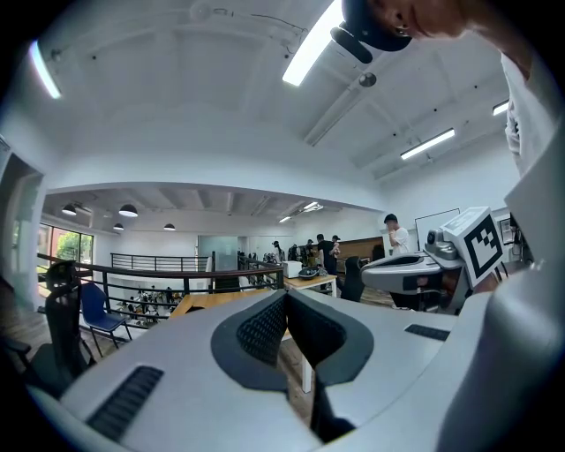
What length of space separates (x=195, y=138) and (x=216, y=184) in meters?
0.918

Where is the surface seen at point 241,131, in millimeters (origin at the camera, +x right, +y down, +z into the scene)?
(-727, -1621, 1992)

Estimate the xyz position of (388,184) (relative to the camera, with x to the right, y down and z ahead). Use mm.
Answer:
(3226, -1200, 3375)

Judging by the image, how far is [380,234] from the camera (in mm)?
3714

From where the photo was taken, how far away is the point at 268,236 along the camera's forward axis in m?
6.086

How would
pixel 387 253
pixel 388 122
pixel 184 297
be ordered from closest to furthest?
pixel 184 297
pixel 388 122
pixel 387 253

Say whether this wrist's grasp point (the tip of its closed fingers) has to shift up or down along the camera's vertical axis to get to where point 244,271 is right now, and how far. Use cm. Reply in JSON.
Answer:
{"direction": "down", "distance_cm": 56.4}

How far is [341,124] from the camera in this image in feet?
6.974

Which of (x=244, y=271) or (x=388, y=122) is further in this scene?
(x=388, y=122)

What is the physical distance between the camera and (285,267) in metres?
2.226

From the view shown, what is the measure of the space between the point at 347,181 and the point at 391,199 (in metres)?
1.828

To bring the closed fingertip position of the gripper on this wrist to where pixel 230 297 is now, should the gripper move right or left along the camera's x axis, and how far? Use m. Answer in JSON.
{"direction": "left", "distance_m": 0.564}

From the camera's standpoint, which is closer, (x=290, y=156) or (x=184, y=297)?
(x=184, y=297)

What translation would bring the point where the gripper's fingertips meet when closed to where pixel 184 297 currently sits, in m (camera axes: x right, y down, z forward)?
(-1.026, 0.713, 0.984)

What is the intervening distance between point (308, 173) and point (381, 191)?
283.4 centimetres

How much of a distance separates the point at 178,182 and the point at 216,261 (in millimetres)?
5731

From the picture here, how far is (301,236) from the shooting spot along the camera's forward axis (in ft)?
20.886

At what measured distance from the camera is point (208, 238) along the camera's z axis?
6.219 meters

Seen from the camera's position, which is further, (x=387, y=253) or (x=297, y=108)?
(x=387, y=253)

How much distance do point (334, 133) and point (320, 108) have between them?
0.646 m

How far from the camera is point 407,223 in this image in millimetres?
2893

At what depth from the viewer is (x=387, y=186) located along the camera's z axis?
11.265ft

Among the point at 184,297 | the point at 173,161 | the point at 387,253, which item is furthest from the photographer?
the point at 387,253

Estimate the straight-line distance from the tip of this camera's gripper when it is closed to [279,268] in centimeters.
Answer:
183.6

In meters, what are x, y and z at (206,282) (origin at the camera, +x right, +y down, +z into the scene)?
(-2.779, 2.126, 4.197)

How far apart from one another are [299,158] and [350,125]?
126.0 cm

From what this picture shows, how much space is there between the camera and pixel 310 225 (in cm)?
606.5
